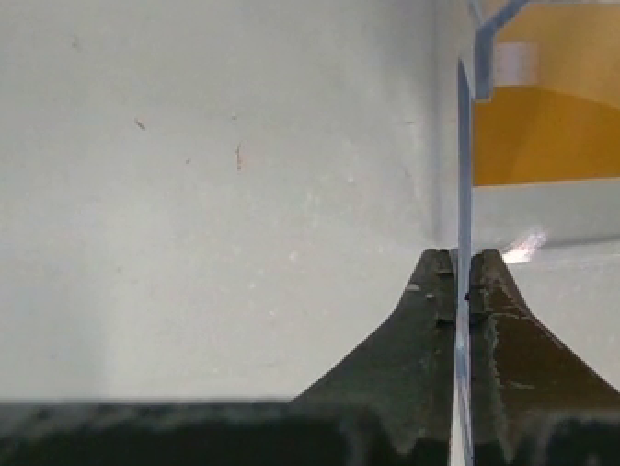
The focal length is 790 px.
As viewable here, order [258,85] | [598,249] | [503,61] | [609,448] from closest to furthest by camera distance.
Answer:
[609,448] → [503,61] → [258,85] → [598,249]

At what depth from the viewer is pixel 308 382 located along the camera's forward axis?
20.6 centimetres

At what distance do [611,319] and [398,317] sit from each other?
0.348ft

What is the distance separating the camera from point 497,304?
0.11 metres

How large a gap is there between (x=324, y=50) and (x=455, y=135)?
3.2 centimetres

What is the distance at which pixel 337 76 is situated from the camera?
15.2 cm

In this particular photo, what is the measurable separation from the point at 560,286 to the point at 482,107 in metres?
0.07

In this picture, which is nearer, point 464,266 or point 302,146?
point 464,266

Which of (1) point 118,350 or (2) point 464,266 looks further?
(1) point 118,350

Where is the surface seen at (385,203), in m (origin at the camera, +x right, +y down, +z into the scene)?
(0.017, -0.006, 0.171)

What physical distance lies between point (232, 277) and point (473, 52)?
80 millimetres

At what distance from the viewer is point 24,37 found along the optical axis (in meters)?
0.15

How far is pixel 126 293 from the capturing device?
7.38 inches

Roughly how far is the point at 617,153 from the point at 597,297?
0.184 feet

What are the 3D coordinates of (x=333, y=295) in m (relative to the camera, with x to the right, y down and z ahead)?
(0.006, 0.014, 0.188)

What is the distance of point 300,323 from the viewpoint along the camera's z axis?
0.634 ft

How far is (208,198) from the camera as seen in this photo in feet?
0.56

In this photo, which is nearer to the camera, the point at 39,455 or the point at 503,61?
the point at 39,455

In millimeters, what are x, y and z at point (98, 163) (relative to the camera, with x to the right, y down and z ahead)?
(-40, -14, 166)

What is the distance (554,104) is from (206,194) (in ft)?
0.24

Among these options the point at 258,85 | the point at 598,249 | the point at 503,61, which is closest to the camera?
the point at 503,61

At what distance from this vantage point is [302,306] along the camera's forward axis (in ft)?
0.62

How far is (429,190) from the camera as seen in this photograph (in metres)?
0.17
